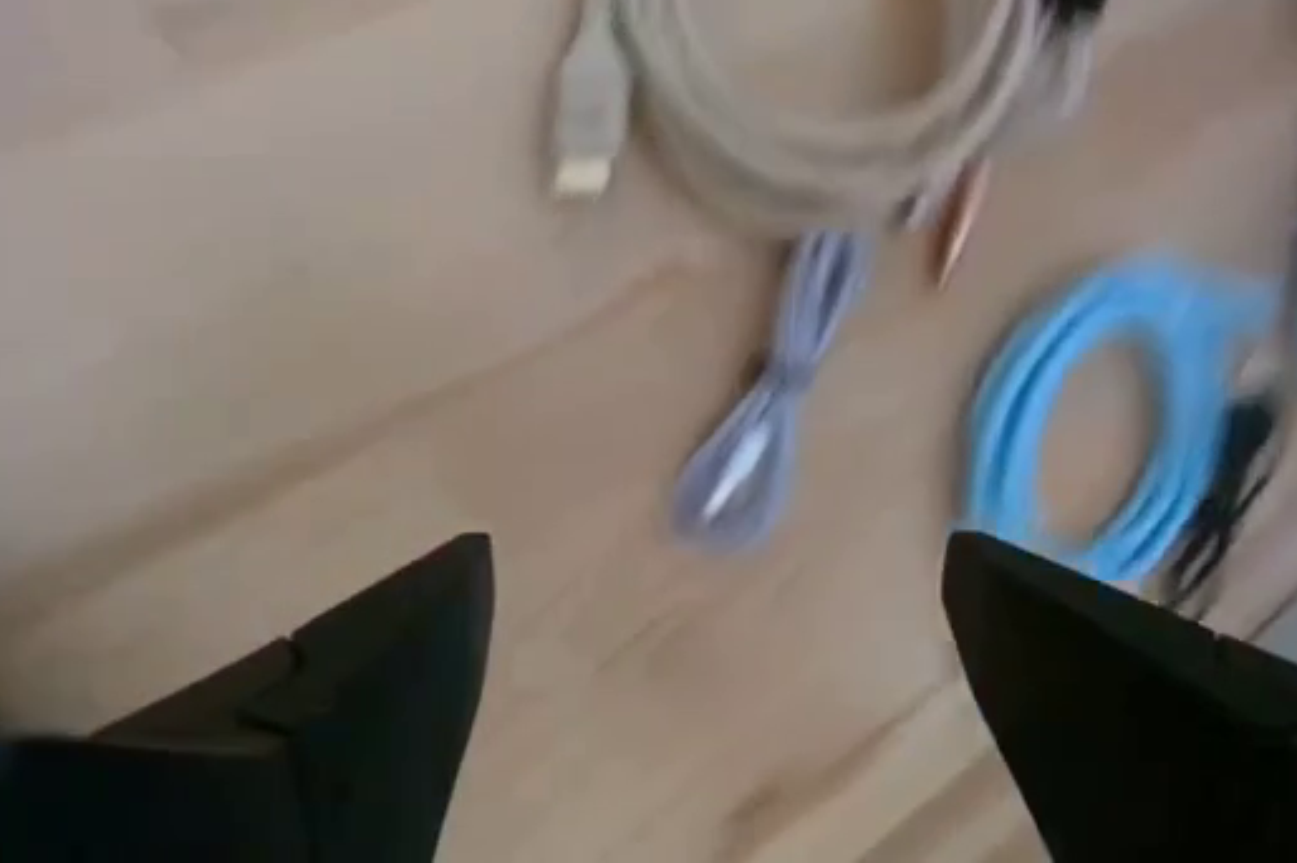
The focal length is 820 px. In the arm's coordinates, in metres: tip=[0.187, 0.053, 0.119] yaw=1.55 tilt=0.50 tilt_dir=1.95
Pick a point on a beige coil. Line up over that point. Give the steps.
Beige coil: pixel (836, 107)
Going straight down, the gripper lands at: (468, 422)
Gap right in the picture ≈ 0.114 m
Gap up in the picture ≈ 0.089 m
Picture right, in the arm's axes = (cos(yaw), sin(yaw)) = (cos(1.55), sin(1.55)) = (0.021, 1.000)
Picture up, in the arm's axes = (-sin(yaw), cos(yaw)) = (-1.000, 0.021)
Move = gap right × picture right + gap up × picture up = 0.114 × (0.021, 1.000) + 0.089 × (-1.000, 0.021) = (-0.087, 0.116) m
Target = tip + move = (0.187, 0.053) + (-0.087, 0.116) = (0.100, 0.169) m
Length of the move = √((-0.087)² + 0.116²) = 0.145 m
Lined up to begin with (within 0.02 m)? 0.145 ≥ 0.02, so no
